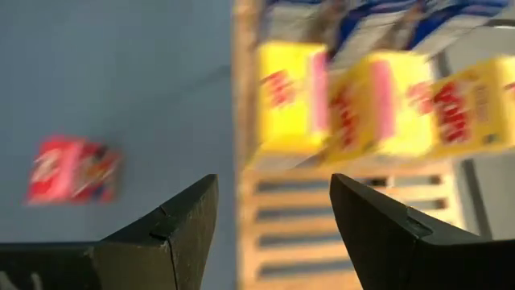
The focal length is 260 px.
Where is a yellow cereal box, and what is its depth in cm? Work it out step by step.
Location: (381, 115)
Opposite edges: (375, 52), (380, 159)
Span in pixels = sqrt((380 - 375)^2 + (159 - 52)^2) = 107 px
Real span ≈ 7.5 cm
Depth = focal length * real span / span in pixels = 260 * 7.5 / 107 = 18.2 cm
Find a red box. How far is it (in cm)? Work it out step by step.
Location: (76, 164)
Opposite edges: (74, 138), (74, 201)
Span in pixels = 201 - 138 = 63 px
Real span ≈ 7.5 cm
Depth = focal length * real span / span in pixels = 260 * 7.5 / 63 = 31.0 cm
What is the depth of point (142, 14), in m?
0.496
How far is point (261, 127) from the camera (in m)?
0.166
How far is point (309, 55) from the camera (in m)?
0.174
